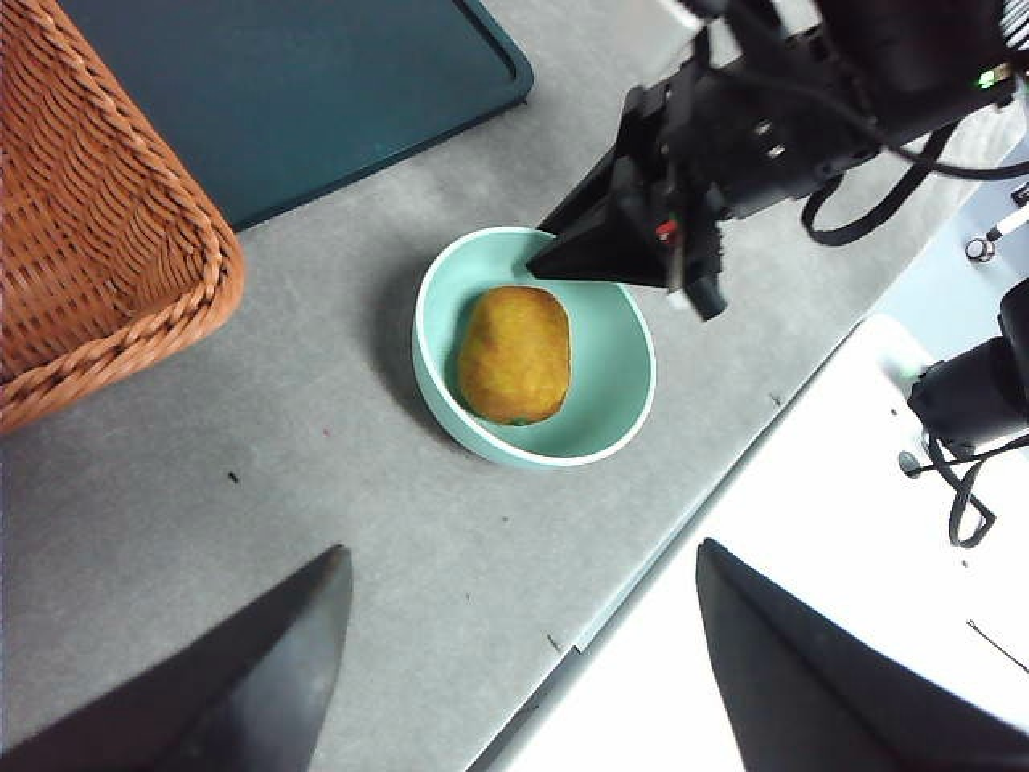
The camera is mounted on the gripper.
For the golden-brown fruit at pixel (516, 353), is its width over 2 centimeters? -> Yes.
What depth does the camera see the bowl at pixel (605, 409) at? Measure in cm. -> 35.9 centimeters.
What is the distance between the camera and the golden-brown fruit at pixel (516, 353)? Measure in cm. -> 33.6 centimeters.
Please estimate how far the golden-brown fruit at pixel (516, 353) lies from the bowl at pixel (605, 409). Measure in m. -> 0.056 meters.
